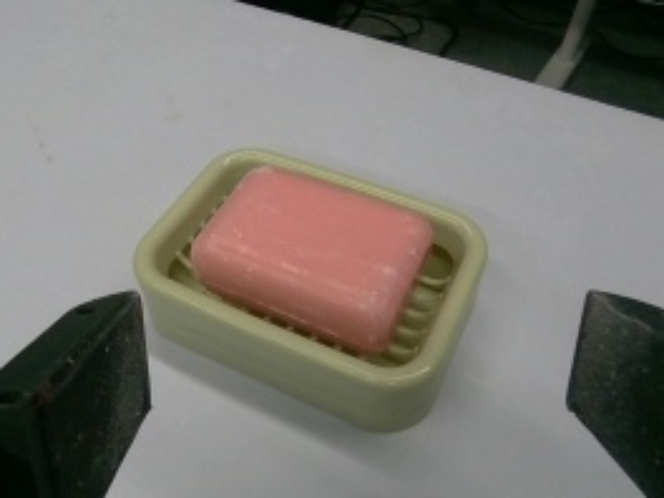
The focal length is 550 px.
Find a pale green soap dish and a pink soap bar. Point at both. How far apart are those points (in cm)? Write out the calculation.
Pale green soap dish: pixel (376, 391), depth ≈ 17.6 cm
Pink soap bar: pixel (308, 250), depth ≈ 19.0 cm
Difference across the image ≈ 5.1 cm
Depth difference = 19.0 - 17.6 = 1.4 cm
Distance = sqrt(difference across the image^2 + depth difference^2) = sqrt(5.1^2 + 1.4^2) = 5.3 cm
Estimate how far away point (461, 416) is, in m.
0.200
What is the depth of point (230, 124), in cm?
30.3
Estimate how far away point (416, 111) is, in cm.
30.5
